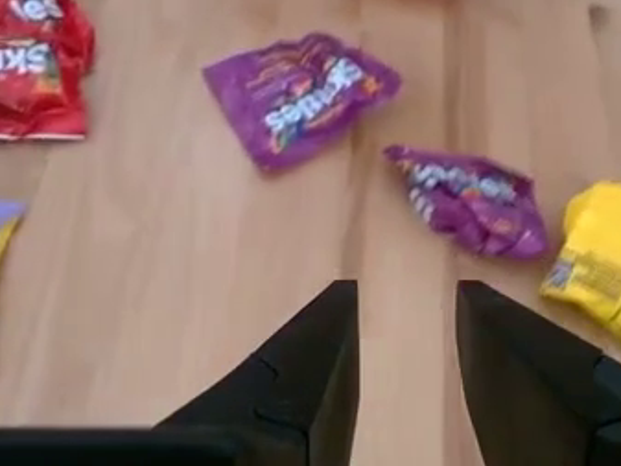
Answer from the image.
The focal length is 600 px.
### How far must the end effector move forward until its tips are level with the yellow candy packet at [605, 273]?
Estimated 13.8 centimetres.

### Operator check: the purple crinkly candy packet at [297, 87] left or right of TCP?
Hmm, left.

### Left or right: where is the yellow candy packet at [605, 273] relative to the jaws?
My answer: right.

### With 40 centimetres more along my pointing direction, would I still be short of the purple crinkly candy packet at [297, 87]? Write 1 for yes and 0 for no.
0

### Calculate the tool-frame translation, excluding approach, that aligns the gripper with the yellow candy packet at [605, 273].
Move 9.5 centimetres to the right and 6.1 centimetres down.

